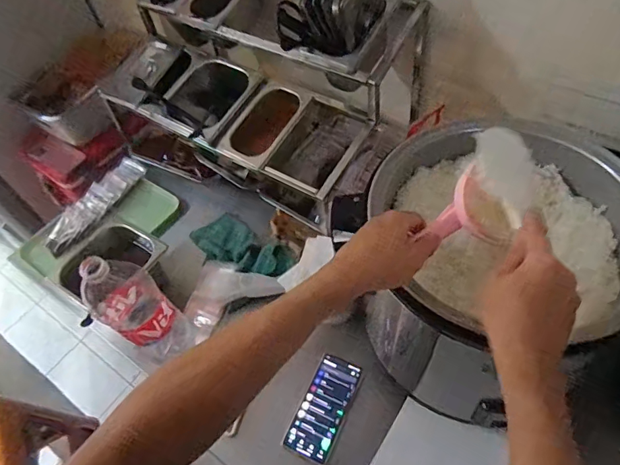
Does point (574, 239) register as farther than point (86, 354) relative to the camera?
No

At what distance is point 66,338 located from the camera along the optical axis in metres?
1.829

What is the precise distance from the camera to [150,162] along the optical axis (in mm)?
1076

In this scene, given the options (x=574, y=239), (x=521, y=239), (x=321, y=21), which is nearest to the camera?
(x=521, y=239)

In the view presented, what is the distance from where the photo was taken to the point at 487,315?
401 mm

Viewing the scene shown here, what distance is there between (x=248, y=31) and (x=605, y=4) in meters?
0.617

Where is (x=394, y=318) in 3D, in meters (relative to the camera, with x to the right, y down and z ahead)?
(0.130, 0.130, 0.691)

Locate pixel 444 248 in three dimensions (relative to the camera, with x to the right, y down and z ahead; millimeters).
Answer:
(193, 22, 643)

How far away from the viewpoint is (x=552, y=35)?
688 mm

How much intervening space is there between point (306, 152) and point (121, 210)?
442 millimetres

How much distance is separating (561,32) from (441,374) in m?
0.557

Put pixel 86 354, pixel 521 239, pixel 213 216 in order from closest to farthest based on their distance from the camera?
pixel 521 239
pixel 213 216
pixel 86 354

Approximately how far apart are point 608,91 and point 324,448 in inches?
27.68

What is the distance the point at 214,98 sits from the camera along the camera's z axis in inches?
38.44

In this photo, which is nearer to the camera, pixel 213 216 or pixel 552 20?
pixel 552 20

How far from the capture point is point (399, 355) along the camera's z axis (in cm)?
73.6

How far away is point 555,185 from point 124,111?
3.153 ft

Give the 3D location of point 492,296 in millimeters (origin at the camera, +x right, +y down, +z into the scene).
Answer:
(163, 57, 402)

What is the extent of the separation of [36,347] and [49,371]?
0.365ft

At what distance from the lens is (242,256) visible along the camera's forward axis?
94.5 centimetres

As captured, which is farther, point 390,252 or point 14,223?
point 14,223

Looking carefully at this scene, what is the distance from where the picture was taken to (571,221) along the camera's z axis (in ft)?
2.097

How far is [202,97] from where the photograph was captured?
38.01 inches
